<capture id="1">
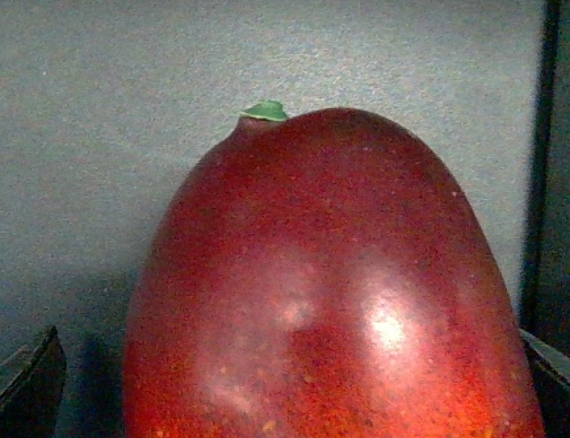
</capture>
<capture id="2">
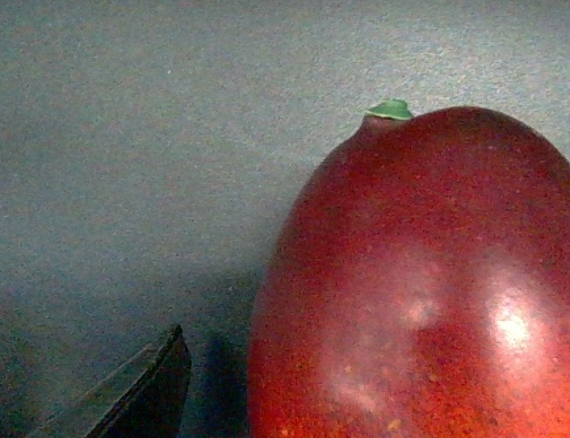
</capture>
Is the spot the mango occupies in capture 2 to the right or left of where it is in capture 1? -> right
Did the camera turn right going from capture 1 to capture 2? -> no
